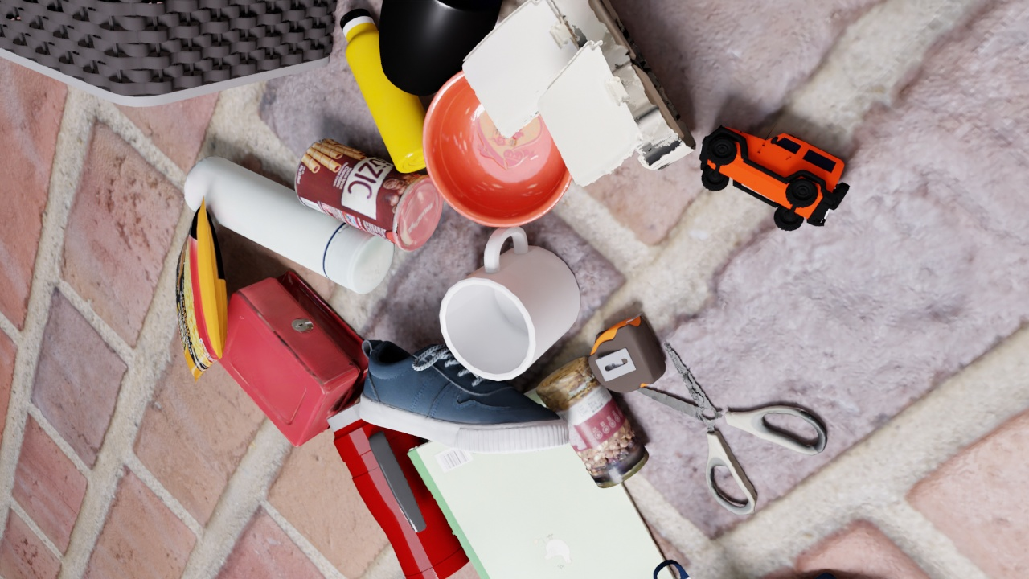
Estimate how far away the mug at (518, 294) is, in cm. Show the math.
Edges: (555, 253), (465, 368)
True size across the view ≈ 12.5 cm
Size in the image = √((555 - 465)² + (368 - 253)²) = 146 px
Focal length ≈ 740 px
Distance from the camera = focal length × true size / size in the image = 740 × 12.5 / 146 = 63.4 cm
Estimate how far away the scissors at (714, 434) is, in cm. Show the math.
Edges: (661, 346), (826, 428)
True size across the view ≈ 15.6 cm
Size in the image = √((826 - 661)² + (428 - 346)²) = 184 px
Distance from the camera = focal length × true size / size in the image = 740 × 15.6 / 184 = 62.7 cm
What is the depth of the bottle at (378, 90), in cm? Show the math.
Edges: (351, 10), (423, 169)
True size across the view ≈ 15.1 cm
Size in the image = √((423 - 351)² + (169 - 10)²) = 175 px
Distance from the camera = focal length × true size / size in the image = 740 × 15.1 / 175 = 63.9 cm
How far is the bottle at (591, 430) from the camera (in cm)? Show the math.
Edges: (557, 369), (628, 477)
True size across the view ≈ 11.6 cm
Size in the image = √((628 - 557)² + (477 - 369)²) = 129 px
Distance from the camera = focal length × true size / size in the image = 740 × 11.6 / 129 = 66.5 cm
